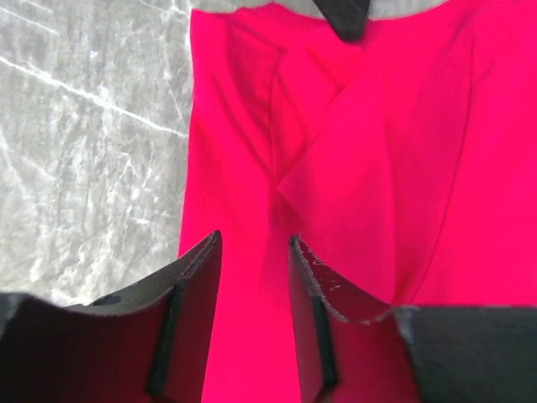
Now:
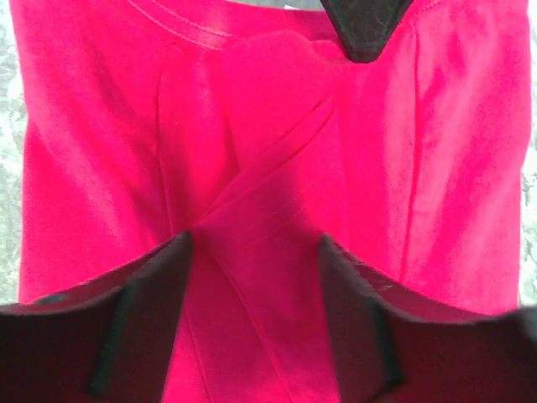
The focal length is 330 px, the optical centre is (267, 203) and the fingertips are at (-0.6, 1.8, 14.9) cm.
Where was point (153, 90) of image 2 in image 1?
[268, 82]
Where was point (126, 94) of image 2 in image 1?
[252, 86]
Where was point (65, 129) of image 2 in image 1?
[214, 111]
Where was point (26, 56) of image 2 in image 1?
[196, 67]
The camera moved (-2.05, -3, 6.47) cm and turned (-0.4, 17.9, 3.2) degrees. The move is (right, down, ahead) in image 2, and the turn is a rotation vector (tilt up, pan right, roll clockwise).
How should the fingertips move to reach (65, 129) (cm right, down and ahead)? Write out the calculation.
Same point in image 1: (214, 111)
Lens distortion: small, but the parallax is too slight for a reliable depth
Depth by eye ≈ 14.1 cm
Right of the camera = (x - centre x) × depth / focal length = (65 - 267) × 14.1 / 330 = -8.6 cm
Down from the camera = (y - centre y) × depth / focal length = (129 - 203) × 14.1 / 330 = -3.2 cm
From the fingertips = (right, down, depth) - fingertips = (-8.6, -3.2, 14.1) - (-0.6, 1.8, 14.9) = (-8.0, -5.0, -0.8) cm
Is that point where the fingertips would close? no
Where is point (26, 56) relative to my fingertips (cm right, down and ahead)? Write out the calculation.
Same point in image 1: (196, 67)
Lens distortion: too large to triangulate
Depth by eye ≈ 13.9 cm
Right of the camera ≈ -10.3 cm
Down from the camera ≈ -6.3 cm
From the fingertips = (right, down, depth) - fingertips = (-10.3, -6.3, 13.9) - (-0.6, 1.8, 14.9) = (-9.7, -8.1, -1.0) cm
Is that point where the fingertips would close? no
